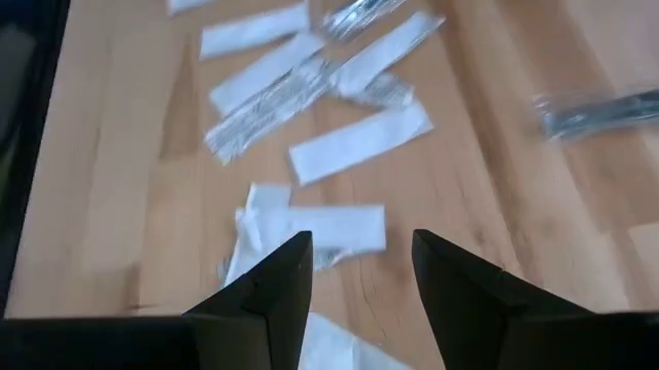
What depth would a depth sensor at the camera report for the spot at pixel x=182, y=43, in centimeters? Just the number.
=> 27.3
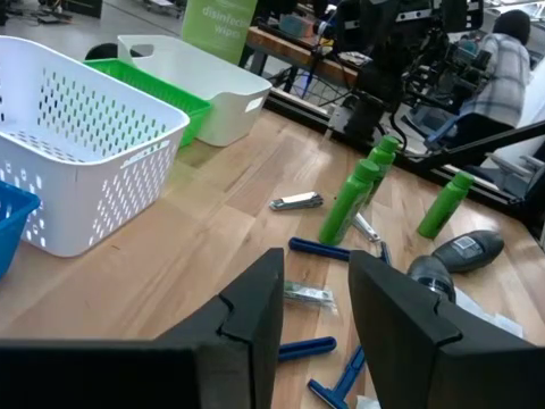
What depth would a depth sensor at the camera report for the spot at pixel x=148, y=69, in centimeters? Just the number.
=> 56.7
